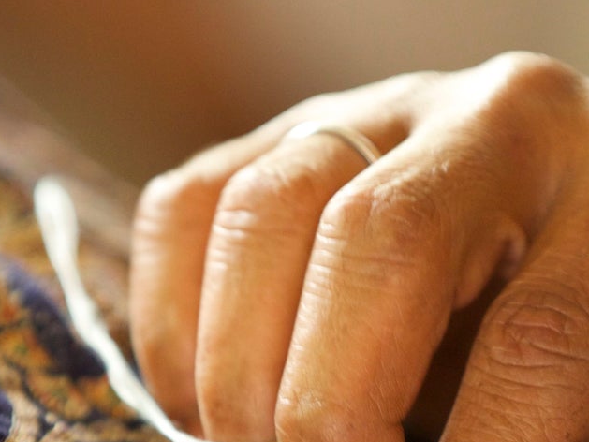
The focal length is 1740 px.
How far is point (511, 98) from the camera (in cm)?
26.8
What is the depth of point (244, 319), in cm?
24.8
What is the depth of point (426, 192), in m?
0.246
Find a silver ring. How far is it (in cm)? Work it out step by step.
Location: (337, 134)
Opposite edges: (288, 129), (378, 149)
Size in pixels = √((378 − 288)² + (149 − 129)²) = 92 px
Physical size ≈ 1.4 cm
Depth = focal length × physical size ÷ size in pixels = 1740 × 1.4 ÷ 92 = 26.5 cm
